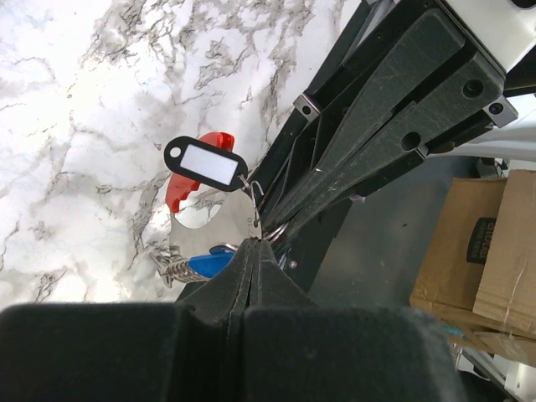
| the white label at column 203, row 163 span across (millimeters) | 14 |
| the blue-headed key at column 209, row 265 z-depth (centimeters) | 18.6 |
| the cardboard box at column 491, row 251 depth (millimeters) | 495 |
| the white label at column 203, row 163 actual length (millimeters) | 31 |
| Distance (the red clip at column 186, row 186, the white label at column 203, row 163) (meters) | 0.069 |
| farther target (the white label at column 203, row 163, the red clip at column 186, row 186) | red clip |
